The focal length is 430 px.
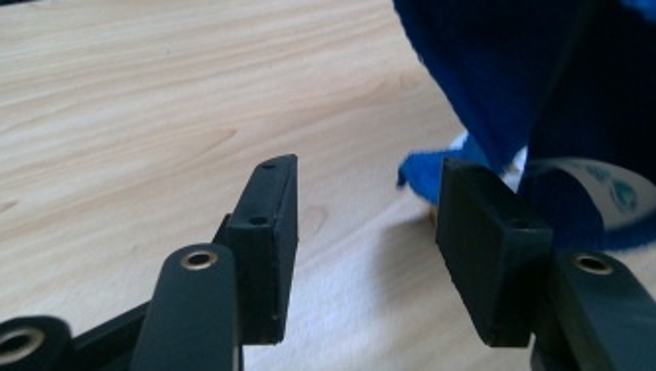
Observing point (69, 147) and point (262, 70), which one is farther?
point (262, 70)

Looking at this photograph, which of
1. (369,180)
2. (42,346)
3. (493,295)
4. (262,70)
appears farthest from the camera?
(262,70)

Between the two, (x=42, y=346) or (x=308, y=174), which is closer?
(x=42, y=346)

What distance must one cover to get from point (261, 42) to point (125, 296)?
0.173 meters

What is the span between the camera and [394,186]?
19.7cm

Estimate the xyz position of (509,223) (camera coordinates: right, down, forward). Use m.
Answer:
(0.031, 0.006, 0.072)

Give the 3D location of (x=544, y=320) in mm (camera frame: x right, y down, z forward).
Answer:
(37, 23, 73)

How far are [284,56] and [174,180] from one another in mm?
110

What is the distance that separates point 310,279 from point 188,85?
0.441ft

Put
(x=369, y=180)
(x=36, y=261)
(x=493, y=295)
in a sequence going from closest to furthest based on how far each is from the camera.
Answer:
(x=493, y=295) < (x=36, y=261) < (x=369, y=180)

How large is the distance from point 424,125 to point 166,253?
5.54 inches

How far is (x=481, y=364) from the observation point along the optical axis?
0.150 metres

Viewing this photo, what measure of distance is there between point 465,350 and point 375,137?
0.108 meters

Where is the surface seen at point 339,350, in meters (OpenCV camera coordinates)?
(0.004, 0.057, 0.150)

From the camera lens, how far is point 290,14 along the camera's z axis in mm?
289

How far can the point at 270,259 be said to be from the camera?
0.075 m

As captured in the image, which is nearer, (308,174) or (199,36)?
(308,174)

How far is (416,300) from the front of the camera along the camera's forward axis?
163 mm

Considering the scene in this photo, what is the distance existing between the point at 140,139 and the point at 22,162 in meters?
0.051

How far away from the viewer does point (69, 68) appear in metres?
0.238

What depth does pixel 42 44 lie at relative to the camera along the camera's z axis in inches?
9.88

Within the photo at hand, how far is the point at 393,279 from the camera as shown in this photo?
0.551 ft

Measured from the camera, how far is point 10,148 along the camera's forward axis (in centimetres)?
19.7
